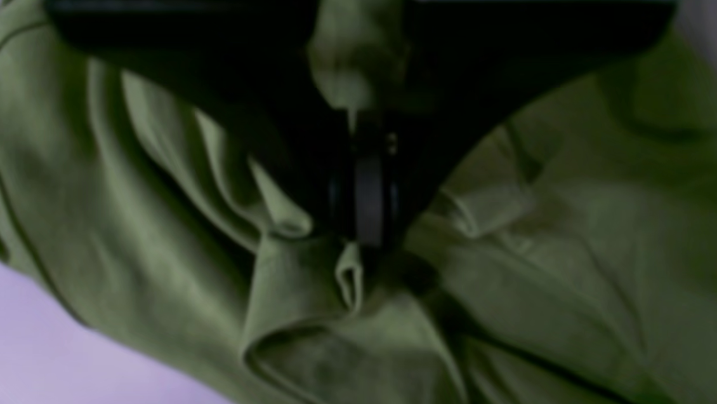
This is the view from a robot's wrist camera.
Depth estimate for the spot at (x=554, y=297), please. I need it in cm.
11.9 centimetres
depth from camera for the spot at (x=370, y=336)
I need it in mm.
119 millimetres
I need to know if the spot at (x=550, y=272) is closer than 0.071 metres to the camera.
Nope
